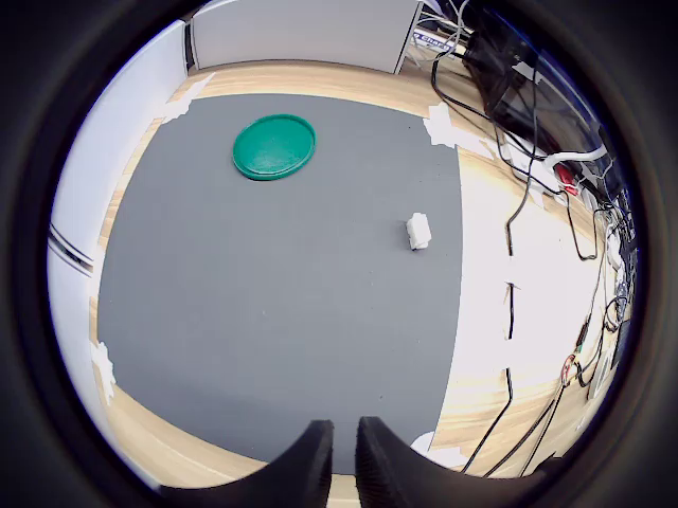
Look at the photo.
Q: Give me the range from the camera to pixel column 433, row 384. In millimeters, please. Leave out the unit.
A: 229
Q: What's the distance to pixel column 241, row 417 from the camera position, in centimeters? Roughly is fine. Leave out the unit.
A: 21
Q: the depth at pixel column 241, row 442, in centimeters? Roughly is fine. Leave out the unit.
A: 20
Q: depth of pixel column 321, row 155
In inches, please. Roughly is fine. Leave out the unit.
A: 11
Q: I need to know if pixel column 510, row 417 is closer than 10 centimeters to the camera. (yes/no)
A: no
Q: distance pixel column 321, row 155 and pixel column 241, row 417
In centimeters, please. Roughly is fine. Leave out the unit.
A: 26
